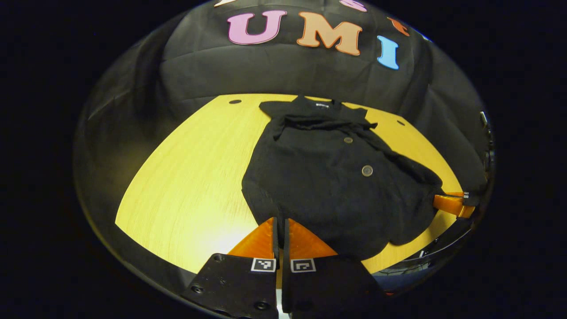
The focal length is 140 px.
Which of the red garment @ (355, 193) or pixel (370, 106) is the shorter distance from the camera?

Red garment not visible.

what is distance of pixel (355, 207) to the camera
(Unit: m)

0.174 m.

I'm wondering how far the black buttoned garment @ (336, 177) is from pixel (273, 160). (Unit: m)

0.113 m.

Give the pixel coordinates of a yellow wooden table.

(190, 177)

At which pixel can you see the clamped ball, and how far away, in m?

No clamped ball visible.

